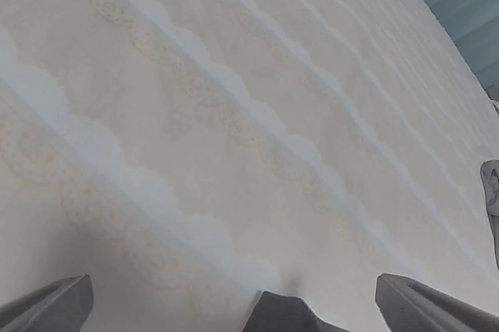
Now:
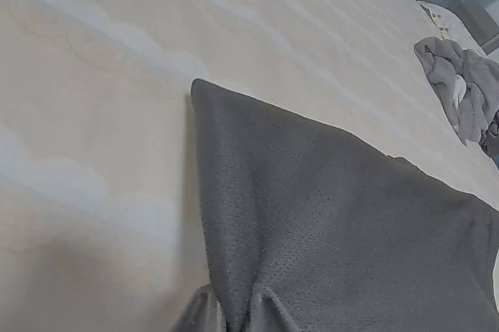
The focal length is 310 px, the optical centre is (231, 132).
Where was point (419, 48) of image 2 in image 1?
[486, 170]
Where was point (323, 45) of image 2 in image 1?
[384, 185]
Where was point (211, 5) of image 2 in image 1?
[264, 137]
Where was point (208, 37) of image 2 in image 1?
[246, 190]
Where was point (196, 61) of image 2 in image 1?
[220, 228]
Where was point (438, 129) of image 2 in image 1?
[483, 278]
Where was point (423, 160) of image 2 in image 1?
hidden
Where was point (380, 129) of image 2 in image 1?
hidden
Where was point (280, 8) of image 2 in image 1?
[347, 135]
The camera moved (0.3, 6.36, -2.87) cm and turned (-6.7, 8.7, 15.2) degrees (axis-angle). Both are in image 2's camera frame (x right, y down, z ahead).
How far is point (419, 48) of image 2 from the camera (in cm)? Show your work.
Same point in image 1: (486, 170)
Lens distortion: too large to triangulate
Estimated depth ≈ 52.5 cm
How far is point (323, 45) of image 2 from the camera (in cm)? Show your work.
Same point in image 1: (384, 185)
Lens distortion: too large to triangulate
Estimated depth ≈ 26.1 cm
